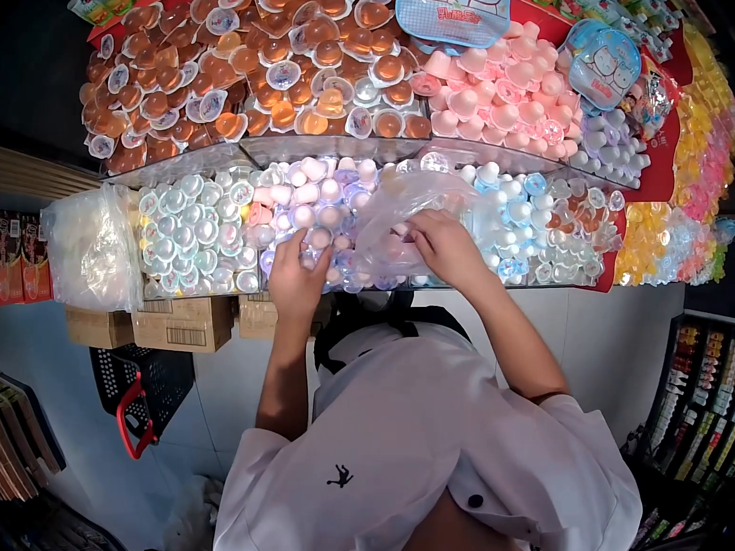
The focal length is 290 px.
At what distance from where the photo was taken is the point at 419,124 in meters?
0.396

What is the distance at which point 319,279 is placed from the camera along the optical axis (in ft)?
1.525

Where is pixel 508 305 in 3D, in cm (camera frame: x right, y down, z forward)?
(19.9, 4.3, 37.5)

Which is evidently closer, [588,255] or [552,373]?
[552,373]

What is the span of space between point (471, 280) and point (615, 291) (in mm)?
2724

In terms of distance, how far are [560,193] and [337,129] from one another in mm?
499

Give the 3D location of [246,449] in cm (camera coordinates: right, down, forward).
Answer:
(-15.6, 22.6, 30.3)

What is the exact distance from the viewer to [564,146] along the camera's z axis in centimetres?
40.6

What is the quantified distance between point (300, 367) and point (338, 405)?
135 mm

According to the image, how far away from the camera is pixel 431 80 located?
0.352 meters

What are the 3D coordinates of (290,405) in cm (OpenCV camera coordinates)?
(-12.2, 20.7, 41.8)

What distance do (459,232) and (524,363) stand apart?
0.212 metres

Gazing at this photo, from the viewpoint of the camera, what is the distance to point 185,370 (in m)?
1.274

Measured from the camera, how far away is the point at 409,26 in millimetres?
274

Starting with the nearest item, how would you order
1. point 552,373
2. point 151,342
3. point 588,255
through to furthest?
point 552,373 < point 588,255 < point 151,342

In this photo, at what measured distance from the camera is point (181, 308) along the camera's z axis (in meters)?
0.764

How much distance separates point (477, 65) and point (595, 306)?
8.146 feet

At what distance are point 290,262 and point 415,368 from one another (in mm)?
240

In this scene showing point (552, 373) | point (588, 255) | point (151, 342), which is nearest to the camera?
point (552, 373)

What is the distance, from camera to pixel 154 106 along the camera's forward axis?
0.944 ft

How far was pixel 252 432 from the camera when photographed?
0.353 meters
